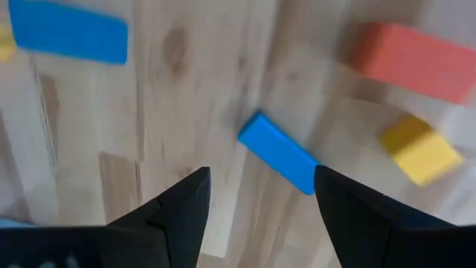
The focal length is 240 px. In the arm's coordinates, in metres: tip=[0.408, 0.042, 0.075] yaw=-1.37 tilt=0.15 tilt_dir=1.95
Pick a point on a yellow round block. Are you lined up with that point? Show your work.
Yellow round block: at (7, 47)
Where the gripper would land: (272, 122)
Error right in the image ≈ -0.200 m
Error up in the image ≈ 0.051 m
Image right, in the arm's axes = (cos(yaw), sin(yaw)) = (cos(-1.37), sin(-1.37)) = (0.199, -0.980)
Image up, in the arm's axes = (-sin(yaw), cos(yaw)) = (0.980, 0.199)
Move = error right · image right + error up · image up = -0.200 · (0.199, -0.980) + 0.051 · (0.980, 0.199) = (0.010, 0.206) m
New position = tip + move = (0.408, 0.042) + (0.010, 0.206) = (0.418, 0.248) m
Length of the move = √(0.010² + 0.206²) = 0.206 m
Lined up (within 0.02 m)? 0.206 ≥ 0.02, so no
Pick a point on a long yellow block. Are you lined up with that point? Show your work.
Long yellow block: at (424, 155)
Where the gripper would land: (272, 122)
Error right in the image ≈ 0.098 m
Error up in the image ≈ -0.012 m
Image right, in the arm's axes = (cos(yaw), sin(yaw)) = (cos(-1.37), sin(-1.37)) = (0.199, -0.980)
Image up, in the arm's axes = (-sin(yaw), cos(yaw)) = (0.980, 0.199)
Move = error right · image right + error up · image up = 0.098 · (0.199, -0.980) + (-0.012) · (0.980, 0.199) = (0.008, -0.098) m
New position = tip + move = (0.408, 0.042) + (0.008, -0.098) = (0.416, -0.056) m
Length of the move = √(0.008² + (-0.098)²) = 0.098 m
Lined up (within 0.02 m)? 0.098 ≥ 0.02, so no
